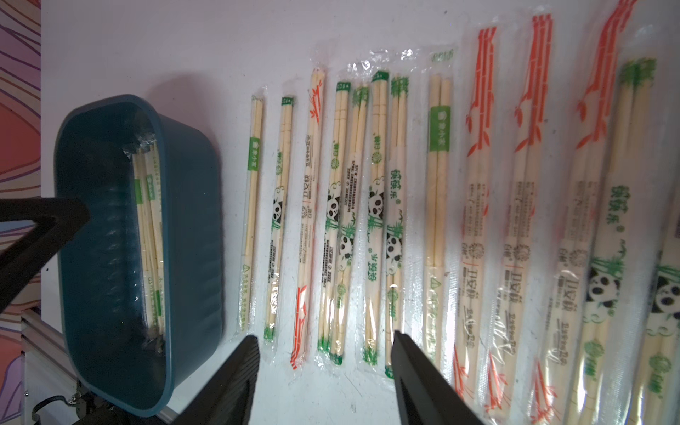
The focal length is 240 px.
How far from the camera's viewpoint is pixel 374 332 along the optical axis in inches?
7.06

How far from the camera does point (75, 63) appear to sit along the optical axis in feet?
1.082

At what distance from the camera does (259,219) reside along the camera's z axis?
0.222 metres

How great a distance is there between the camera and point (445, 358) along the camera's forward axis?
0.164 meters

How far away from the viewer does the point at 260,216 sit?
0.727 feet

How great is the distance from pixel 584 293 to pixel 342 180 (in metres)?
0.160

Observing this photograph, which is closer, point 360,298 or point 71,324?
point 360,298

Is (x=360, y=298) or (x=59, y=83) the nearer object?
(x=360, y=298)

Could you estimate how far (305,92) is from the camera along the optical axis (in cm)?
19.9

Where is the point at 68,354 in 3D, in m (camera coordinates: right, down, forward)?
(-0.262, 0.133, 0.238)

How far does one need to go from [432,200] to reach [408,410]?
11.6cm

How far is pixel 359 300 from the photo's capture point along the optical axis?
0.622 ft

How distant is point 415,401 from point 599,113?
0.167 meters

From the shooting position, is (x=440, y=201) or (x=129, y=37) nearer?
(x=440, y=201)

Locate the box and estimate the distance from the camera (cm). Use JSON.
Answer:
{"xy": [191, 221], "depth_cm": 19.9}

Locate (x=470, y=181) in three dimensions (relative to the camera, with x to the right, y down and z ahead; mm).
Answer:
(90, -18, 154)

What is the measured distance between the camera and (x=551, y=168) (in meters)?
0.139

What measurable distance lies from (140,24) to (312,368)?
0.392m
